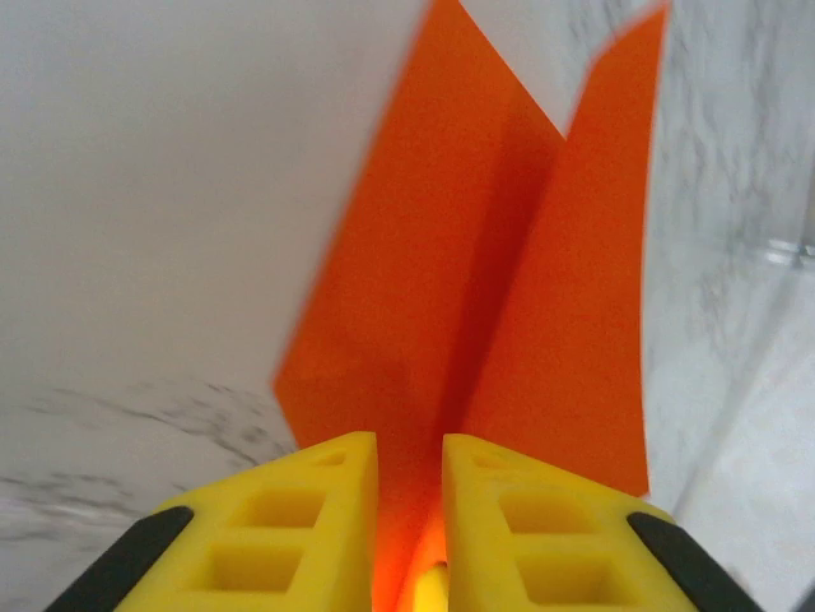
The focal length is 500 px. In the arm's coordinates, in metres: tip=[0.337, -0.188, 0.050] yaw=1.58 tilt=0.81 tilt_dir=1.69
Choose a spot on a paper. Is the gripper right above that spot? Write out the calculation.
Paper: at (510, 293)
Going straight down, the gripper lands at: (294, 379)
Error right in the picture ≈ 0.082 m
Error up in the picture ≈ -0.002 m
Picture right, in the arm's axes = (cos(yaw), sin(yaw)) = (cos(1.58), sin(1.58)) = (-0.009, 1.000)
Picture up, in the arm's axes = (-sin(yaw), cos(yaw)) = (-1.000, -0.009)
Move = error right · picture right + error up · picture up = 0.082 · (-0.009, 1.000) + (-0.002) · (-1.000, -0.009) = (0.001, 0.082) m
New position = tip + move = (0.337, -0.188) + (0.001, 0.082) = (0.338, -0.106) m
Distance to move = √(0.001² + 0.082²) = 0.082 m
Lined up (within 0.02 m)? 0.082 ≥ 0.02, so no
